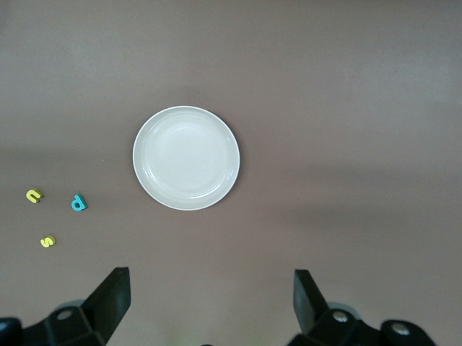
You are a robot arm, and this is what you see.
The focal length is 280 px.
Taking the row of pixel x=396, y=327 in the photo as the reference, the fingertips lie above it.
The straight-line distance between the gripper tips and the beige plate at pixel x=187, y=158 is 39.6 cm.
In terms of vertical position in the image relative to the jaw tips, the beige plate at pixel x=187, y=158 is further up.
